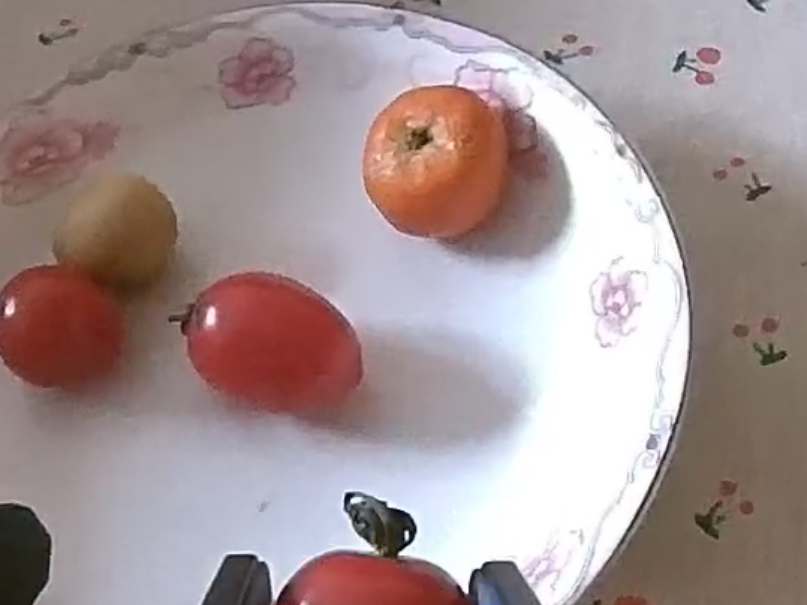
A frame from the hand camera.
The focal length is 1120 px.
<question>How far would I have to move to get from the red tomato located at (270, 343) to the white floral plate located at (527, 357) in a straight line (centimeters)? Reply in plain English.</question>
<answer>As the crow flies, the red tomato located at (270, 343) to the white floral plate located at (527, 357) is 5.5 centimeters.</answer>
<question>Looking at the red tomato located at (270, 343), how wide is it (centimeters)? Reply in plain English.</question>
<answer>For the red tomato located at (270, 343), the width is 2.7 centimeters.</answer>
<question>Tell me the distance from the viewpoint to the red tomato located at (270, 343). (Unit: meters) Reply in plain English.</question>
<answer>The distance from the camera to the red tomato located at (270, 343) is 0.225 meters.</answer>
